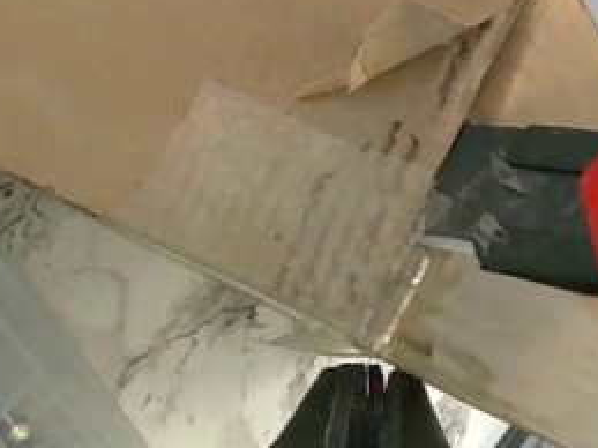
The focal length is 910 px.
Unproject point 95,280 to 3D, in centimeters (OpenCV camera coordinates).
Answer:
(-6.6, 1.9, 30.8)

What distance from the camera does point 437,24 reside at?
123mm

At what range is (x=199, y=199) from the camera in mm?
141

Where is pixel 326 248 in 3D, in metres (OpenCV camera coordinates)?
(0.004, 0.003, 0.126)

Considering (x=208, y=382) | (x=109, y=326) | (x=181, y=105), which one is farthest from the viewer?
(x=208, y=382)

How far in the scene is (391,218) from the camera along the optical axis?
12.1 centimetres

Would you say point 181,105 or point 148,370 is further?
point 148,370

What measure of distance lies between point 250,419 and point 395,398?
0.259 m

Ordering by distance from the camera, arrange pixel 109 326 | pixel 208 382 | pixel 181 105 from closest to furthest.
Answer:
1. pixel 181 105
2. pixel 109 326
3. pixel 208 382

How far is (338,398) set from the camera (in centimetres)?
12.5

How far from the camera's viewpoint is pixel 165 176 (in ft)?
0.481

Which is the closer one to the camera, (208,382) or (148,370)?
(148,370)

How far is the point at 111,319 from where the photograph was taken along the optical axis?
31.4cm

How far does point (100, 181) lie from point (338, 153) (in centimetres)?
4.6

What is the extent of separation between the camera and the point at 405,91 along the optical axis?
12.5cm

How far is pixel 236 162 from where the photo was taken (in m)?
0.139

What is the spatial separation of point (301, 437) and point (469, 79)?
0.170 ft

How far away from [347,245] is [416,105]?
2.1cm

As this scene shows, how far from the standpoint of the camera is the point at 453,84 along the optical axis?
0.121 metres

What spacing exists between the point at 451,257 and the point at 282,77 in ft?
0.126

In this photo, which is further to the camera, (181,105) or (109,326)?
(109,326)

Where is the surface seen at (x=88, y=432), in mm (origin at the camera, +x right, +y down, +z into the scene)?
(-66, 67, 295)

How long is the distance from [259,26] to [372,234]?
42mm
